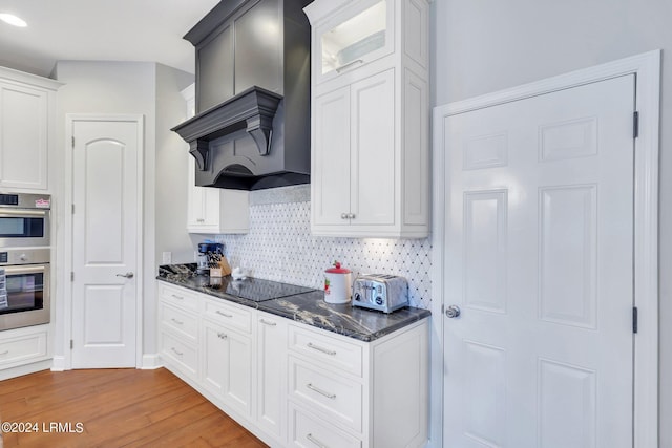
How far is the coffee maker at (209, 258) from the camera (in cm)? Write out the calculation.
Opposite edges: (208, 241), (208, 271)
Real size ~ 31.9 cm
Size in the image = 271 - 241 = 30 px
Focal length ~ 330 px
Depth = focal length * real size / size in the image = 330 * 31.9 / 30 = 350.9 cm
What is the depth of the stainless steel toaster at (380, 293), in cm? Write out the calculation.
Opposite edges: (352, 293), (409, 293)
Real size ~ 33.2 cm
Size in the image = 409 - 352 = 57 px
Depth = focal length * real size / size in the image = 330 * 33.2 / 57 = 192.2 cm
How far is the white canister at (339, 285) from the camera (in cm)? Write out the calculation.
Opposite edges: (337, 261), (337, 304)
Real size ~ 27.5 cm
Size in the image = 304 - 261 = 43 px
Depth = focal length * real size / size in the image = 330 * 27.5 / 43 = 211.0 cm
